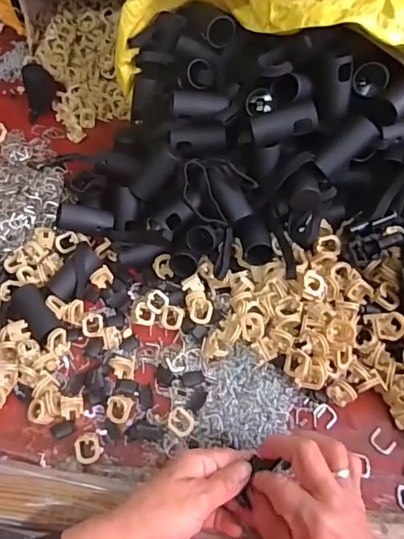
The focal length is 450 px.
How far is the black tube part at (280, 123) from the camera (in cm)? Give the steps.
Opposite edges: (252, 134), (317, 114)
Actual size ≈ 6.6 cm
Size in pixels = √((317 − 252)² + (134 − 114)²) = 68 px
Depth = focal length × actual size ÷ size in pixels = 450 × 6.6 ÷ 68 = 43.7 cm
